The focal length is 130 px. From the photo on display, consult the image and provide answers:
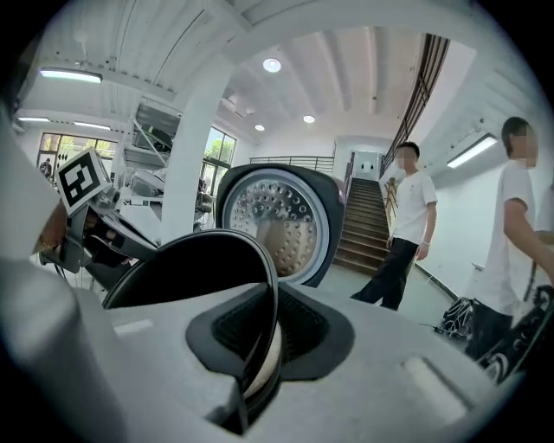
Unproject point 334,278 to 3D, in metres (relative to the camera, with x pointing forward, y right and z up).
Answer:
(1.739, 0.906, -0.908)

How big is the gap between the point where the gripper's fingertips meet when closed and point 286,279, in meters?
0.150

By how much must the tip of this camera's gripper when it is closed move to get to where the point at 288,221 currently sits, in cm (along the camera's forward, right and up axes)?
(11.9, 3.3, 4.5)

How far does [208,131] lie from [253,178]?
1.184 m

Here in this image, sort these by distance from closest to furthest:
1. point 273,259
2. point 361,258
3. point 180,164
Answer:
point 273,259
point 180,164
point 361,258

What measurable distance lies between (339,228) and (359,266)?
2.468 metres

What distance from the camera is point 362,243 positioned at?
2.372m

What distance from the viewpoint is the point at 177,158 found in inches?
35.21

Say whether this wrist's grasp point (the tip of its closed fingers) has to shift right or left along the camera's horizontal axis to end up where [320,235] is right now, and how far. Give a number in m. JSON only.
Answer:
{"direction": "right", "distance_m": 0.081}

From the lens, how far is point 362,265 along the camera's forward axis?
1.994 metres

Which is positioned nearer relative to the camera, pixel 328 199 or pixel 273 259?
pixel 328 199

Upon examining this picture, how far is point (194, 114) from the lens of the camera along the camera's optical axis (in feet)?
2.833

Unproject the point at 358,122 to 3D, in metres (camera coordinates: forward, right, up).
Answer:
(4.217, 3.606, 4.040)

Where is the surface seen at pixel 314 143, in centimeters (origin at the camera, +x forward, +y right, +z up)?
(535.3, 186.8, 340.5)

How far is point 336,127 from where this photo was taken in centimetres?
474.7

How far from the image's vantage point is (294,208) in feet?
0.709

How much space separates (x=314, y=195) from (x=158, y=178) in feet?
4.939

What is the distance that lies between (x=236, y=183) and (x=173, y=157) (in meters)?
1.103

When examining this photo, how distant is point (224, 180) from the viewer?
0.864ft

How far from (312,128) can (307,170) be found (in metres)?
6.647

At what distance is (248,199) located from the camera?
0.848 feet

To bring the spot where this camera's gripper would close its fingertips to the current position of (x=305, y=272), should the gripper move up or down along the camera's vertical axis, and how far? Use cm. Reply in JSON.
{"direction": "down", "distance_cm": 4.5}

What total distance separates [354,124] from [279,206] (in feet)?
21.879

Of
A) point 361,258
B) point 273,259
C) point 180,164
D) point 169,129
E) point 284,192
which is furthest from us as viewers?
point 361,258

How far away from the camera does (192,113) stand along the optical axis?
2.794 feet

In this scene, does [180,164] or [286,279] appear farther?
[180,164]

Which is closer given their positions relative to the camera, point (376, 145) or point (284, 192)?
point (284, 192)
